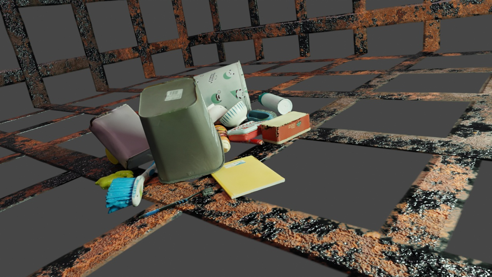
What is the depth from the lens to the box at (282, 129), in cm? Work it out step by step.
Opposite edges: (262, 136), (309, 119)
True span across the view: about 17.0 cm
Span in the image = sqrt((309 - 262)^2 + (136 - 119)^2) = 50 px
Focal length: about 350 px
Distance from the camera = focal length * true span / span in the image = 350 * 17.0 / 50 = 119.0 cm
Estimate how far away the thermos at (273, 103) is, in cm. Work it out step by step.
Opposite edges: (258, 98), (292, 109)
True span across the view: about 15.4 cm
Span in the image = sqrt((292 - 258)^2 + (109 - 98)^2) = 36 px
Distance from the camera = focal length * true span / span in the image = 350 * 15.4 / 36 = 149.7 cm
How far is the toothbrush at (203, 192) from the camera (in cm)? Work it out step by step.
Opposite edges: (138, 216), (213, 190)
True span across the view: about 18.8 cm
Span in the image = sqrt((213 - 138)^2 + (216 - 190)^2) = 79 px
Distance from the camera = focal length * true span / span in the image = 350 * 18.8 / 79 = 83.3 cm
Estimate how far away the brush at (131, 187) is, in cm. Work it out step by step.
Opposite edges: (154, 162), (108, 213)
True span across the view: about 18.8 cm
Span in the image = sqrt((154 - 108)^2 + (213 - 162)^2) = 69 px
Distance from the camera = focal length * true span / span in the image = 350 * 18.8 / 69 = 95.4 cm
